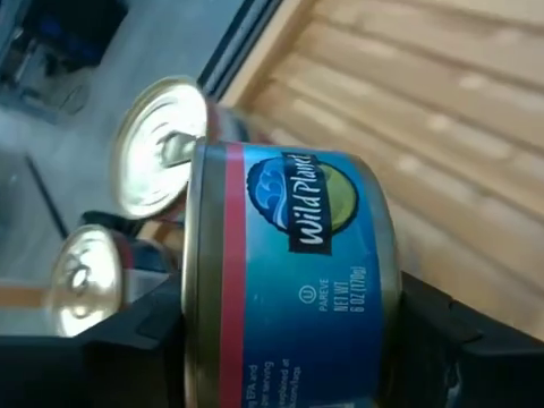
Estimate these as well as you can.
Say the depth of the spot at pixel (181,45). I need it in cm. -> 177.6cm
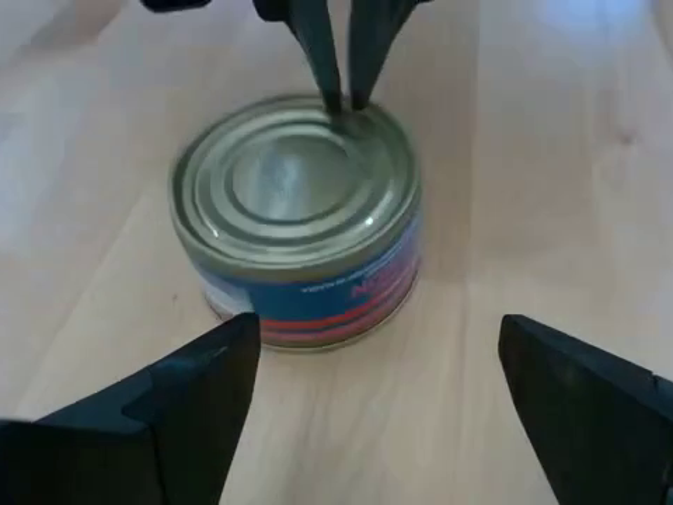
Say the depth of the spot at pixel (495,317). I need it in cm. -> 15.2cm
